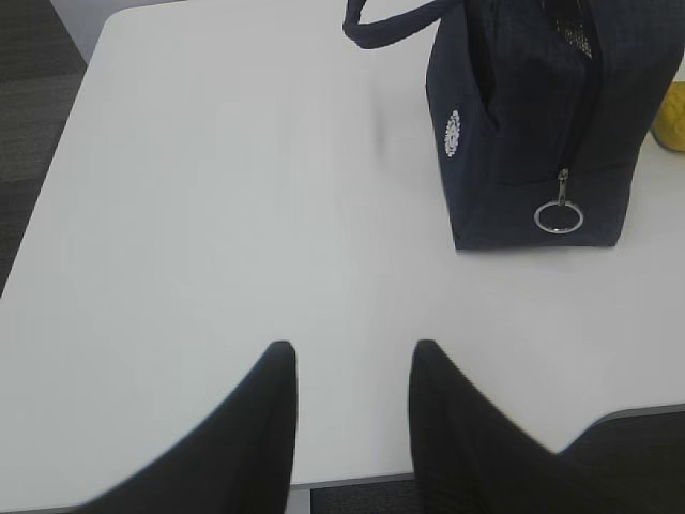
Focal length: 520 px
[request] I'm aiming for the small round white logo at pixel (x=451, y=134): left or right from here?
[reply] The answer is right.
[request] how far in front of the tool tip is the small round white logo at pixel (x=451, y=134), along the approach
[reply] Approx. 26.5 centimeters.
